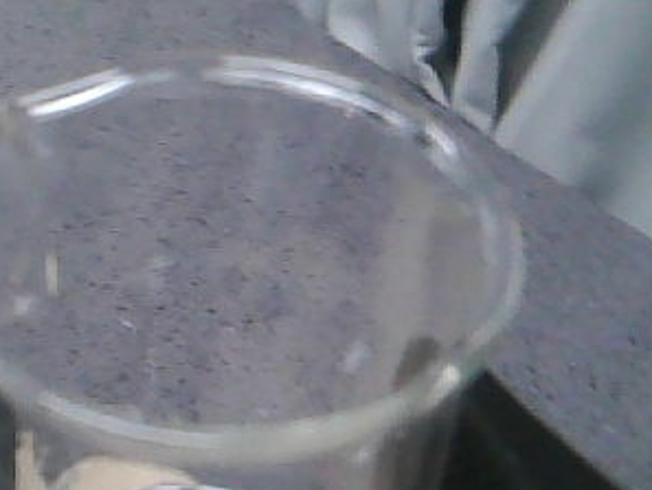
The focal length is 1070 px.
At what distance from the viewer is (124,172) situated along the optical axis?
3.89 inches

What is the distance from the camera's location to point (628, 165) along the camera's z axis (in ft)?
1.798

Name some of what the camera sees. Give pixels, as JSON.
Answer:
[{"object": "small clear glass beaker", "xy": [218, 374]}]

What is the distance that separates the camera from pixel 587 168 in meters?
0.550

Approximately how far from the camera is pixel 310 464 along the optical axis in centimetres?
8.1

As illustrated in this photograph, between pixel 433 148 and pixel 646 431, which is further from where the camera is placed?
pixel 646 431

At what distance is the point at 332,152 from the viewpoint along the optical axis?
0.100 m

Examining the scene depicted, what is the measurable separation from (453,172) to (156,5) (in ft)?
1.558

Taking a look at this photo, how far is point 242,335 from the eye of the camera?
121 mm

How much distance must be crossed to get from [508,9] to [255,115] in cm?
43.7

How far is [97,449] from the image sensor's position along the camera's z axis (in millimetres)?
74

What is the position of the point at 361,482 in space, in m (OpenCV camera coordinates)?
(0.003, 0.018, 0.087)

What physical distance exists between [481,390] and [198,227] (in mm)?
31

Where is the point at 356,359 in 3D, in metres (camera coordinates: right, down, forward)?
(0.003, 0.012, 0.116)

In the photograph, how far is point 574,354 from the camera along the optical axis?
0.464 meters

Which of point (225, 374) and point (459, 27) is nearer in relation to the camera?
point (225, 374)

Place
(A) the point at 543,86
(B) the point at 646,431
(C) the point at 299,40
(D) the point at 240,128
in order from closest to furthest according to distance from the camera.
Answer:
(D) the point at 240,128 < (B) the point at 646,431 < (A) the point at 543,86 < (C) the point at 299,40

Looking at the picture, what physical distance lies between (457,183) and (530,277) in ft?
1.304
